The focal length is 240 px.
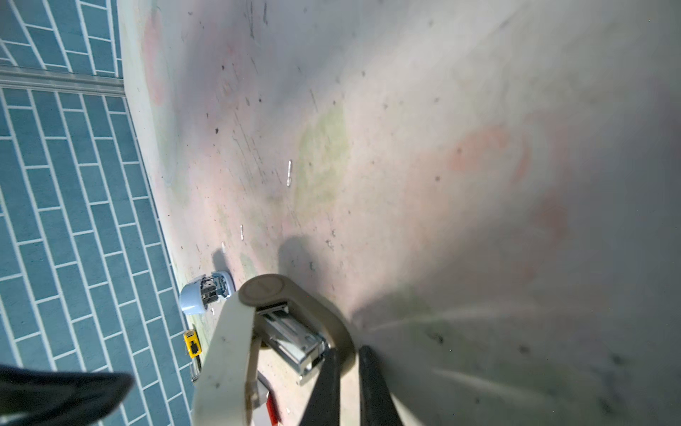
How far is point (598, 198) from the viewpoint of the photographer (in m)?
0.041

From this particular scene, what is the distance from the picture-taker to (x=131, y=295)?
2.085 ft

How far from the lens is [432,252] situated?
0.066 m

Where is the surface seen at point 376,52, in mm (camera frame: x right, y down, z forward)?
(8, -43, 65)

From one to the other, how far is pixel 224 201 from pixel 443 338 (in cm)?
18.1

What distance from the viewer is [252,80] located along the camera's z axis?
0.390 feet

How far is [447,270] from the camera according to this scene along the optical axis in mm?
63

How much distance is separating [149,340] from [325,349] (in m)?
0.803

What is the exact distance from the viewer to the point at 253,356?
0.317 ft

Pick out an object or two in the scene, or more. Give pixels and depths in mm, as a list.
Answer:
- bare metal magazine [291, 339]: 102 mm

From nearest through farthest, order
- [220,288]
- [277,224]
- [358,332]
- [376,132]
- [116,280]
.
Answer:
1. [376,132]
2. [358,332]
3. [277,224]
4. [220,288]
5. [116,280]

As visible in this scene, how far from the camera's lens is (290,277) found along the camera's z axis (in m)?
0.132

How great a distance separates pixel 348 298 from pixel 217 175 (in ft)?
0.497

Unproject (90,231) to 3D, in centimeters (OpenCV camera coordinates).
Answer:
(-64.0, 2.0, 59.8)

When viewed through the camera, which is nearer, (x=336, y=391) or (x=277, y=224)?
(x=336, y=391)

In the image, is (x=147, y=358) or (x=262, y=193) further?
(x=147, y=358)

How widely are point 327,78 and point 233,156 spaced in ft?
0.335

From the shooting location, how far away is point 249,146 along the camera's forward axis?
13.6 centimetres
